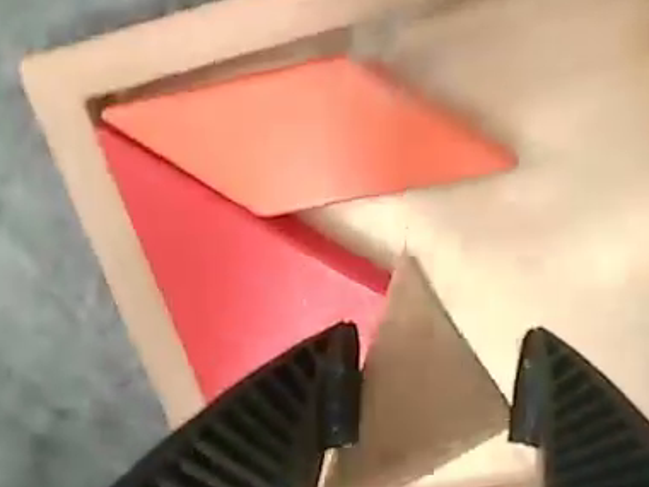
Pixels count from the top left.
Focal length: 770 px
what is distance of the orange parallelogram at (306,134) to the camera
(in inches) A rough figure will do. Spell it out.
Six inches

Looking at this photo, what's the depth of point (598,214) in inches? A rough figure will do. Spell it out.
Six inches

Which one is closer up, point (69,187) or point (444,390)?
Point (444,390)

